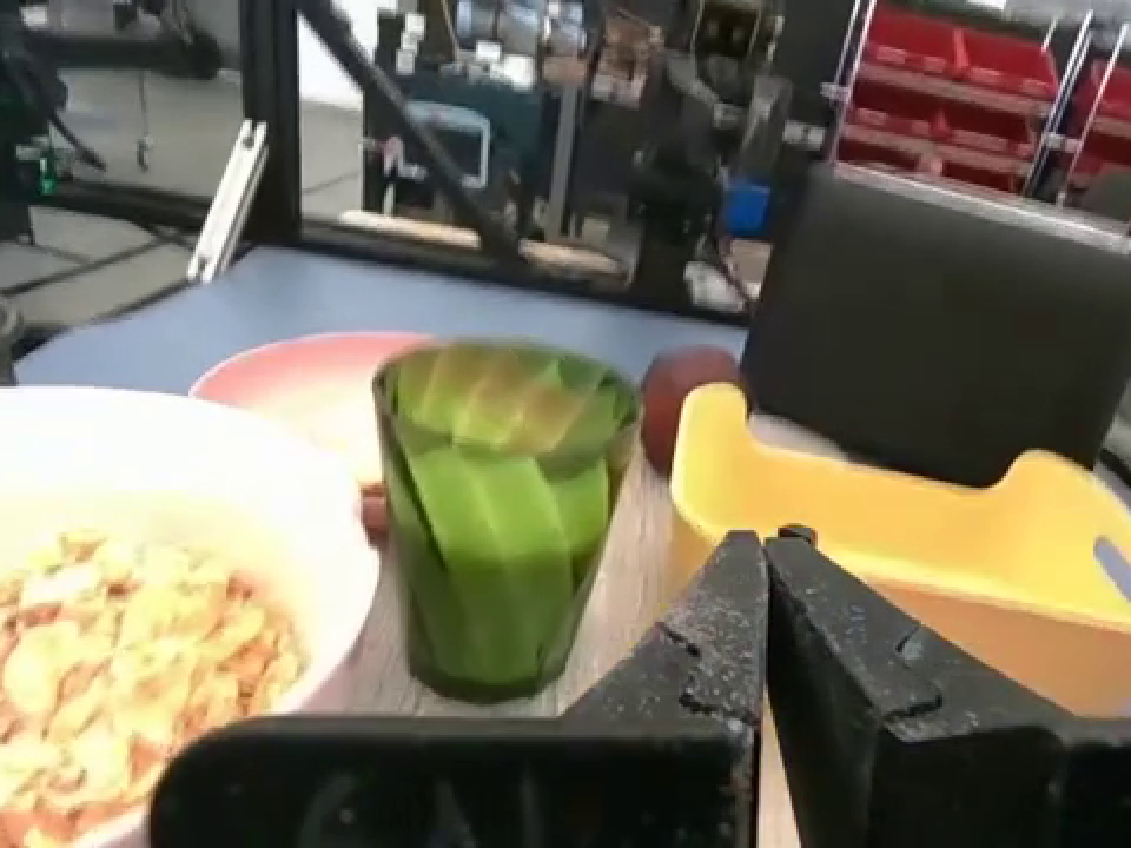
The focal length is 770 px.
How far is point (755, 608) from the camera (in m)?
0.078
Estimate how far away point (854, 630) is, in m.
0.073
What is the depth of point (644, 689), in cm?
6.2
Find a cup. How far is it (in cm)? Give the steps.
Location: (507, 415)
Opposite edges: (507, 342), (507, 698)
Size in the image = 698 − 342 = 356 px
True size ≈ 12.8 cm
Depth = focal length × true size ÷ size in the image = 770 × 12.8 ÷ 356 = 27.7 cm
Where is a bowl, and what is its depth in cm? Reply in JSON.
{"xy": [168, 469], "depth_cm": 23.4}
